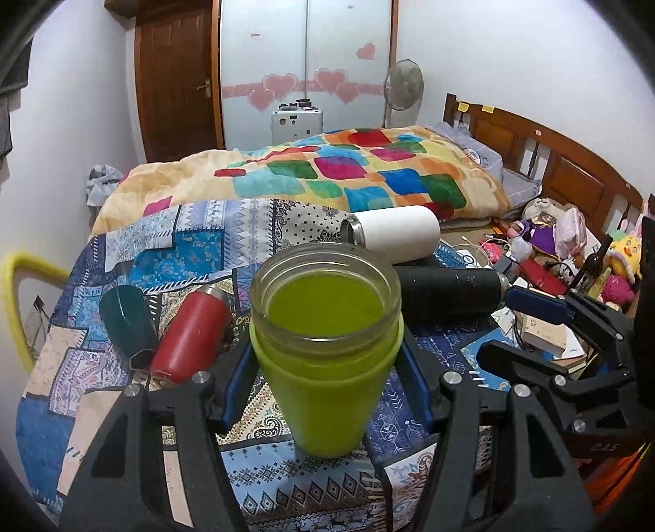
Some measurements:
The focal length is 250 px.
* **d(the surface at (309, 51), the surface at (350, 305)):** 224.2 centimeters.
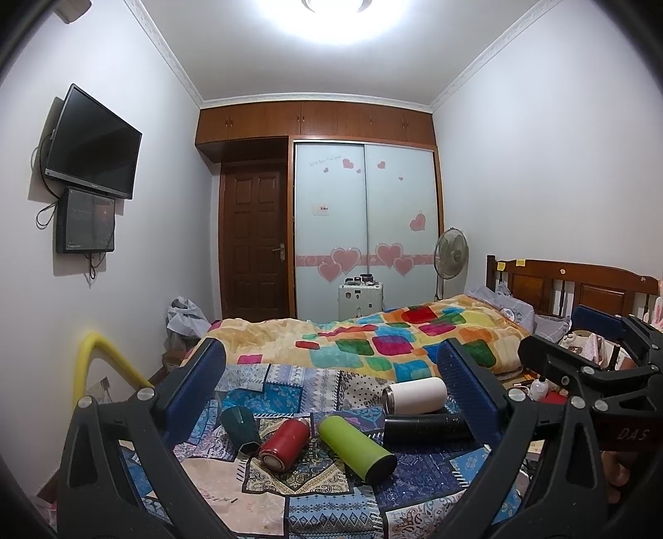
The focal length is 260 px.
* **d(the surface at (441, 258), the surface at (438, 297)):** 41.7 centimeters.
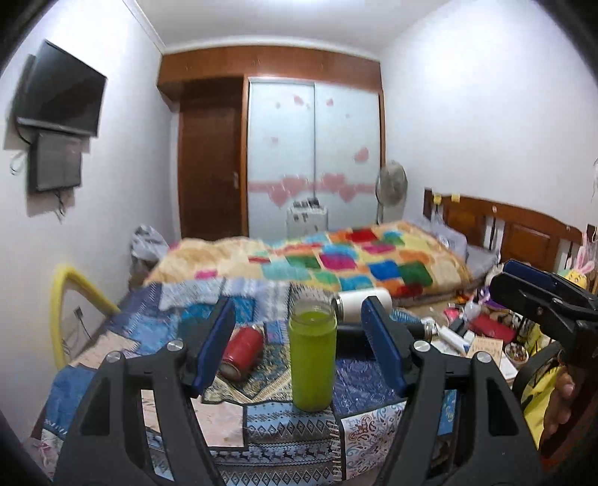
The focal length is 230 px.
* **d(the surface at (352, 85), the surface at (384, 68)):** 51.1 centimeters.
